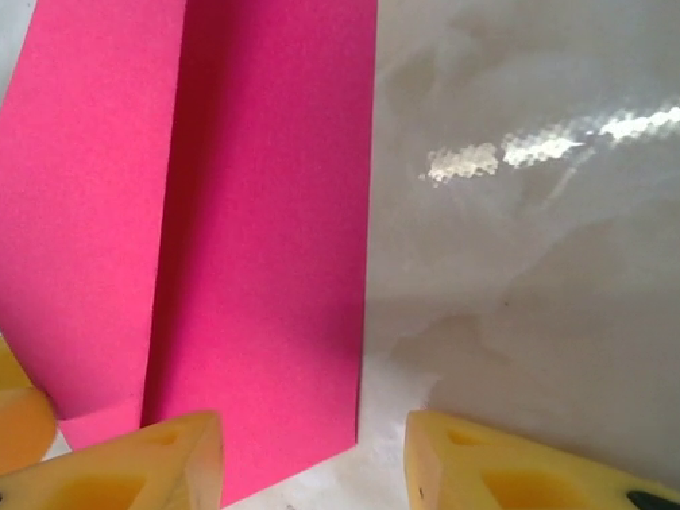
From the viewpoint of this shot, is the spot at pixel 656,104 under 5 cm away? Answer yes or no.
no
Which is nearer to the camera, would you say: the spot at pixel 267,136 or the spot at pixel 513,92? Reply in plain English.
Pretty sure it's the spot at pixel 513,92.
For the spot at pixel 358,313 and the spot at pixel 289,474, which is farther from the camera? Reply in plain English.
Looks like the spot at pixel 289,474.
